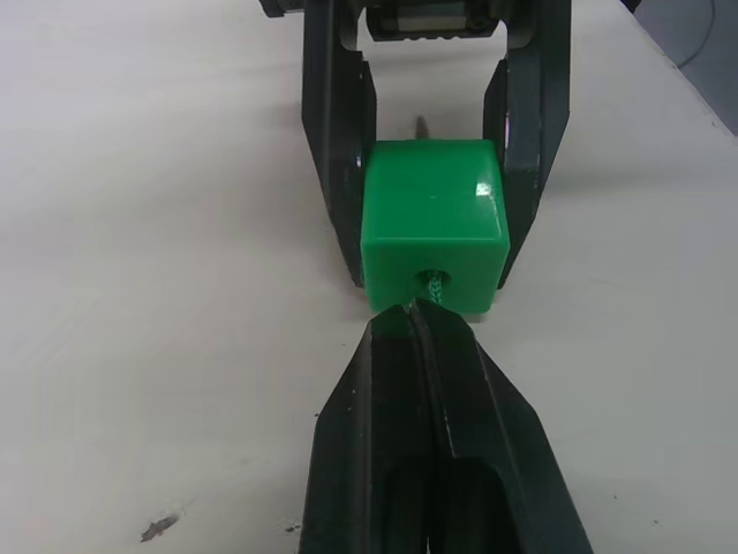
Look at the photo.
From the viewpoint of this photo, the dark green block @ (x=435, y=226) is 92 millimeters away.
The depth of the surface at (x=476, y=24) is 113 millimeters.
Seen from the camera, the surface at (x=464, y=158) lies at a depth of 101 millimeters.
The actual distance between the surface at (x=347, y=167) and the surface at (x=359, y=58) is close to 27 millimeters.
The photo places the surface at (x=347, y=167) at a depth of 104 millimeters.
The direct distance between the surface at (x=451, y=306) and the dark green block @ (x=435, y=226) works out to 23 millimeters.
